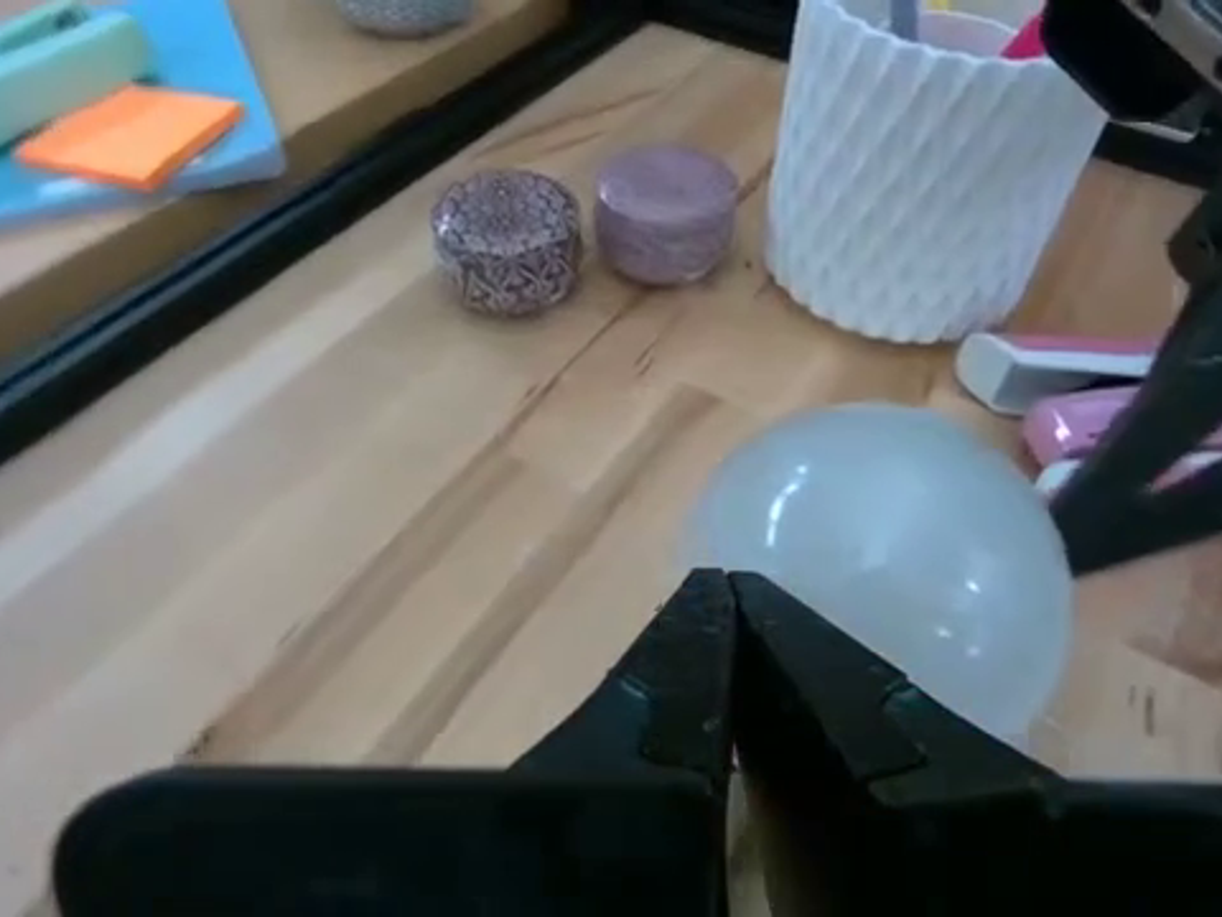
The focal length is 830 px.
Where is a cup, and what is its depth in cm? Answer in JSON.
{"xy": [940, 131], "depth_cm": 27.8}
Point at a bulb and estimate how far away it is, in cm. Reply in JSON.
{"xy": [866, 508], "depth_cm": 12.4}
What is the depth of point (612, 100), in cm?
47.1
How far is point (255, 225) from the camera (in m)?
0.375
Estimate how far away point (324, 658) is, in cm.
25.4
